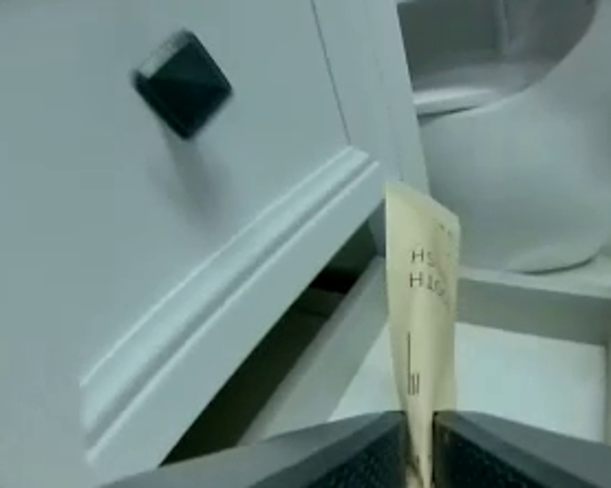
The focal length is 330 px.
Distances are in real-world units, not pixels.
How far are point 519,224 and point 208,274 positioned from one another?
60.5cm

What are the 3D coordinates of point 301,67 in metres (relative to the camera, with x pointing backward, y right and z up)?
(-0.160, -0.005, 0.089)

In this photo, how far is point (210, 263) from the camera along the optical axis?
5.63 inches

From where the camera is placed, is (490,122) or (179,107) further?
(490,122)

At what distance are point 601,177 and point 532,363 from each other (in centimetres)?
45.8

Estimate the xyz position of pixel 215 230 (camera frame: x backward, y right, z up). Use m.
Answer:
(-0.142, -0.038, 0.005)

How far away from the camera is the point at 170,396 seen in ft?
0.421

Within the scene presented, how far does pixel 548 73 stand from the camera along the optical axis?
399mm

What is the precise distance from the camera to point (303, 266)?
17.9 centimetres

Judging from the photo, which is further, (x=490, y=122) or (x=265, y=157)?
(x=490, y=122)

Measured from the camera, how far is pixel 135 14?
100 mm

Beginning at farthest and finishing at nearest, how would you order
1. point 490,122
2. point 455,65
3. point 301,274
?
point 455,65 > point 490,122 > point 301,274

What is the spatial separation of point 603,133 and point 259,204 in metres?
0.584

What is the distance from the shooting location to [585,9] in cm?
35.4

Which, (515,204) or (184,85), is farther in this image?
(515,204)

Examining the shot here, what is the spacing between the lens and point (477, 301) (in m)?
0.254

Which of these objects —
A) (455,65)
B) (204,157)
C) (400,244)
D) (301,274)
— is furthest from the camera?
(455,65)

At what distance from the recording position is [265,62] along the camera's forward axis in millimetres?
144

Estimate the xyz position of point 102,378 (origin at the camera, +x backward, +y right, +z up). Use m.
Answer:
(-0.111, -0.073, -0.046)

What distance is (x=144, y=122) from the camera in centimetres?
11.2

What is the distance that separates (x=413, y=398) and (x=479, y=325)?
19.7 centimetres

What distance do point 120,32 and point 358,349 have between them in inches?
10.14

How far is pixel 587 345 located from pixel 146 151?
0.322 metres
